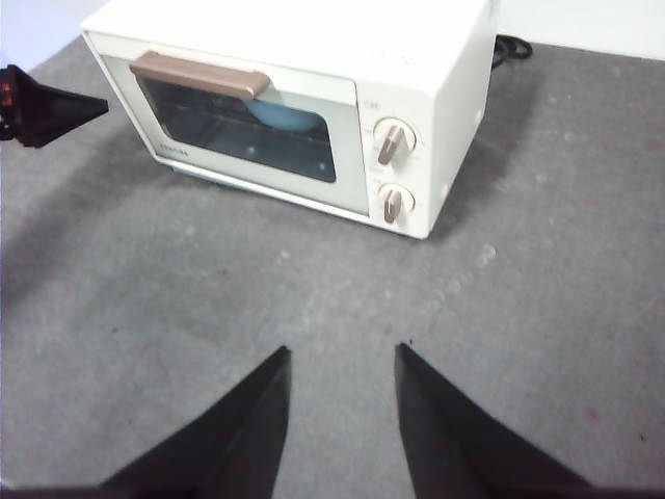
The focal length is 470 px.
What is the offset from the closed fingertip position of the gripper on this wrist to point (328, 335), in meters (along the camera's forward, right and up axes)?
(0.330, -0.012, -0.055)

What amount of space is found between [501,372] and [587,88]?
43.1cm

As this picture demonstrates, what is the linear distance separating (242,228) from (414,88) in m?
0.280

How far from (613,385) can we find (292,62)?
1.240 ft

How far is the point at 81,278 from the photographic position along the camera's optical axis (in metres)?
0.527

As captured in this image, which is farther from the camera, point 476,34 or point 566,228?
point 566,228

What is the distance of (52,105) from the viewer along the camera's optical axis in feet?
1.507

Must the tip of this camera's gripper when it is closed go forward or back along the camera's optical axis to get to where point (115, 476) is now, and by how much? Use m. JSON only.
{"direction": "back", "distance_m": 0.054}

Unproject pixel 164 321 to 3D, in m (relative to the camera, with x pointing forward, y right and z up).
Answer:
(0.482, -0.180, -0.076)

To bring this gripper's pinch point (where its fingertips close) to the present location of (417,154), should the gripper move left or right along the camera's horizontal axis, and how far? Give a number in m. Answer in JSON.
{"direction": "right", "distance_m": 0.063}

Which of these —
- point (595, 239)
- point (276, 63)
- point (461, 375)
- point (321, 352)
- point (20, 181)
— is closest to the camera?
point (276, 63)

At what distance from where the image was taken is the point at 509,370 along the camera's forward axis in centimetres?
41.5

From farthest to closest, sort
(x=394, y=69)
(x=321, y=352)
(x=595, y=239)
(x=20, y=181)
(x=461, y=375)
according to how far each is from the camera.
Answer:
(x=20, y=181)
(x=595, y=239)
(x=321, y=352)
(x=461, y=375)
(x=394, y=69)

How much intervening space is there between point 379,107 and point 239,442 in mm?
327

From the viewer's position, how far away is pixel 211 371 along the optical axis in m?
0.444

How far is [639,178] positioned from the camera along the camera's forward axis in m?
0.530

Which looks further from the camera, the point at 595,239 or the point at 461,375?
the point at 595,239

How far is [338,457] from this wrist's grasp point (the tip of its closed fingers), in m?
0.299

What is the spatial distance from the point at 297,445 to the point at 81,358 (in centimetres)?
23.8

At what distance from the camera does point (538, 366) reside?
414mm

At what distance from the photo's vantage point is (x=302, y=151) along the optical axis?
0.489 meters

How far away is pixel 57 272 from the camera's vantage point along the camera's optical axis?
0.535m

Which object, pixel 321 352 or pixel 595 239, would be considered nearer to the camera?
pixel 321 352

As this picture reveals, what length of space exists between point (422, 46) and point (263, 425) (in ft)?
1.134

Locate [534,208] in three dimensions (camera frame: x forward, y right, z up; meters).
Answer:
(0.520, 0.214, 0.044)

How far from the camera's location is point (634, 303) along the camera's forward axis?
0.440m

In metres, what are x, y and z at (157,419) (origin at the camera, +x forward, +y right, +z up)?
(0.422, -0.164, -0.154)
